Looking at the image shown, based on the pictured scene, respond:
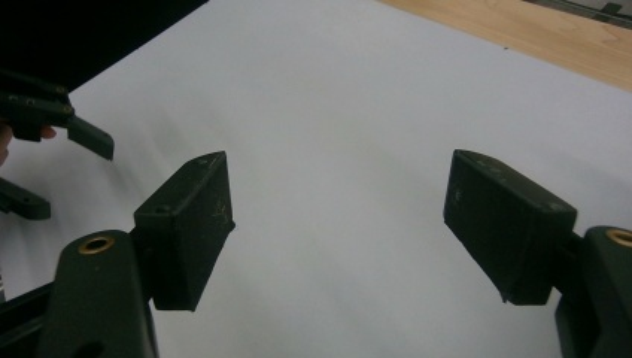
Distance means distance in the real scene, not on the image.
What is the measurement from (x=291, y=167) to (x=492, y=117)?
0.587 feet

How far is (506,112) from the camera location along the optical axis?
0.897 feet

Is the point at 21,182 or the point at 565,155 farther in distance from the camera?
the point at 21,182

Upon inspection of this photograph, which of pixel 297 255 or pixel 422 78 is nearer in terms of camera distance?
pixel 297 255

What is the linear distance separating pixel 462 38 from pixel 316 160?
0.662 feet

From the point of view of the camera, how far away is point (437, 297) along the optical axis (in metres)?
0.211

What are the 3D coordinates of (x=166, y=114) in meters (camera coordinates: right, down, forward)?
(-0.176, -0.076, 0.380)

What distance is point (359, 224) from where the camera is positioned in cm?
25.1

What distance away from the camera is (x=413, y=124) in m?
0.289

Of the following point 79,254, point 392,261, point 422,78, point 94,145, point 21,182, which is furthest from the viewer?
point 21,182

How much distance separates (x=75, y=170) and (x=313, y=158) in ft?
0.922

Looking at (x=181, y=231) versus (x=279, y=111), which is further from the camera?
(x=279, y=111)

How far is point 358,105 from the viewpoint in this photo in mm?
317

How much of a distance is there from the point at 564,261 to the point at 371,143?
225 millimetres

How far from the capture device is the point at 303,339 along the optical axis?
217 mm

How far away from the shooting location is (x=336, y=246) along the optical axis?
0.806ft

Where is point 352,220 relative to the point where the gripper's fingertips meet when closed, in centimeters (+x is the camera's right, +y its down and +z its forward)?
(2.0, 2.6, 14.2)

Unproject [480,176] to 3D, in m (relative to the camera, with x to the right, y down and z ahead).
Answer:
(0.044, -0.001, 0.086)

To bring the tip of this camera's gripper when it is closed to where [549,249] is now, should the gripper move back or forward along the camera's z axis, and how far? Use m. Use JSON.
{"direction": "back", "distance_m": 0.041}

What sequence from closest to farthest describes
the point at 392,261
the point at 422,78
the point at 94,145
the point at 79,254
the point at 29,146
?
the point at 79,254
the point at 392,261
the point at 94,145
the point at 422,78
the point at 29,146

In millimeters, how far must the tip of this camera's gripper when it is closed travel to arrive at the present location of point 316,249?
144

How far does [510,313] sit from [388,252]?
0.268 feet

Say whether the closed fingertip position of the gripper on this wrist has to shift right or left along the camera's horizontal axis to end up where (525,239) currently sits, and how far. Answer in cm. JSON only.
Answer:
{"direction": "right", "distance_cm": 3.8}

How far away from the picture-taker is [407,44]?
1.140 feet

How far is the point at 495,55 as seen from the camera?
31.0 centimetres

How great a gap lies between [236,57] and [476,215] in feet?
1.264

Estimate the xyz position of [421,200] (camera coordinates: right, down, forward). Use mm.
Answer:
(81, 17, 249)
